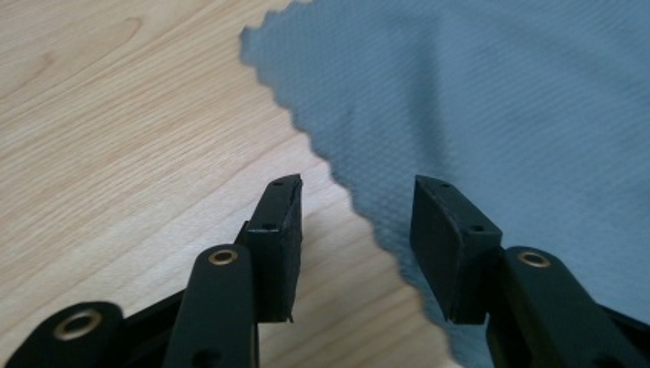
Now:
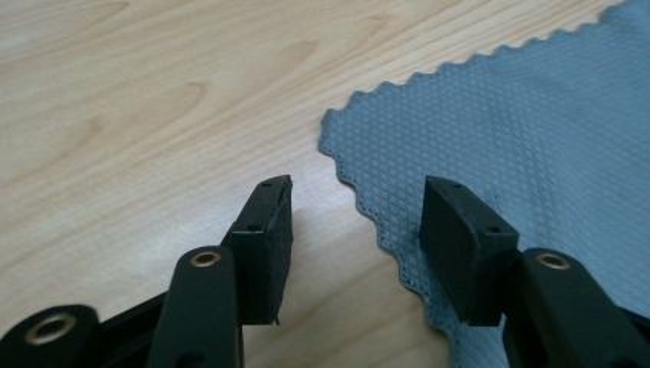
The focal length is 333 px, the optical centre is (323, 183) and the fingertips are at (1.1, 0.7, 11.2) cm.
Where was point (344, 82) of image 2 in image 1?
[259, 4]
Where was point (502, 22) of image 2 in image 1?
out of view
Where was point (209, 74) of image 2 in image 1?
[145, 9]
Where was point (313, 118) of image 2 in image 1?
[233, 35]
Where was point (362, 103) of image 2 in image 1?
[275, 22]
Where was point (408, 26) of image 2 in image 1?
out of view
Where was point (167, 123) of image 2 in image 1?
[111, 51]
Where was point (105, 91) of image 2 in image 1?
[55, 31]
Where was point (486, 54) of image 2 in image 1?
out of view
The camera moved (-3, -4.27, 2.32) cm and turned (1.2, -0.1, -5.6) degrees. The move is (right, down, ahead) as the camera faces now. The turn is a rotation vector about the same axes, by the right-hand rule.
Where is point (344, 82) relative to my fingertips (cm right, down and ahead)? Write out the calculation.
In image 1: (259, 4)
Lens distortion: small
With the camera's turn undone = (259, 4) rotated by (-1.2, 0.1, 5.6) degrees = (278, 8)
Disparity in y = 8 - 82 = -74 px
Pixels from centre = 8 - 183 = -175 px
Depth = (focal length × move down - pixels from centre × move ahead) / disparity = (333 × (-4.27) - (-175) × 2.32) / (-74) = (-1421.91 - (-406)) / (-74) = -1015.91 / (-74) = 13.7 cm
Right of the camera = (x - centre x) × depth / focal length = (344 - 323) × 13.7 / 333 = 0.9 cm
Down from the camera = (y - centre y) × depth / focal length = (82 - 183) × 13.7 / 333 = -4.2 cm
Offset = (right, down, depth) - fingertips = (0.9, -4.2, 13.7) - (1.1, 0.7, 11.2) = (-0.2, -4.9, 2.5) cm
Is that point where the fingertips would close? no
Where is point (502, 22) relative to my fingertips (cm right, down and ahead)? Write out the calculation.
In image 1: out of view, so can't triangulate
Depth ≈ 14.8 cm
Right of the camera ≈ 8.0 cm
Down from the camera ≈ -7.3 cm
Offset = (right, down, depth) - fingertips = (8.0, -7.3, 14.8) - (1.1, 0.7, 11.2) = (6.9, -8.0, 3.6) cm
Is that point where the fingertips would close? no
